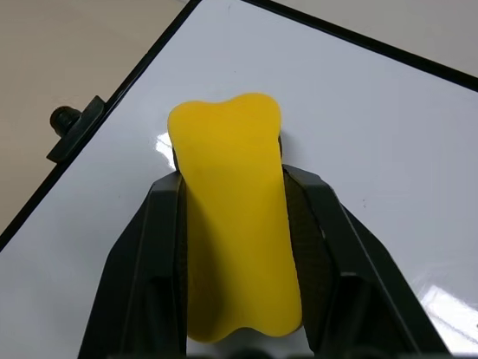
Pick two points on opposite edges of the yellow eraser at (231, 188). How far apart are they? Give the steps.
Actual span ≈ 6.3 cm
Edges: (223, 102), (245, 326)
Span in the image = √((245 − 223)² + (326 − 102)²) = 225 px
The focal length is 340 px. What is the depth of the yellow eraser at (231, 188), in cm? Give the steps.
Distance from the camera = focal length × actual span ÷ span in the image = 340 × 6.3 ÷ 225 = 9.5 cm
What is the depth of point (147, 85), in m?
0.14
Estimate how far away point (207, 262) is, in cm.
9.0
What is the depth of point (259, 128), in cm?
10.2
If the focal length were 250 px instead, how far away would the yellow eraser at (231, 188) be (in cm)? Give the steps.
Distance from the camera = focal length × actual span ÷ span in the image = 250 × 6.3 ÷ 225 = 7.0 cm
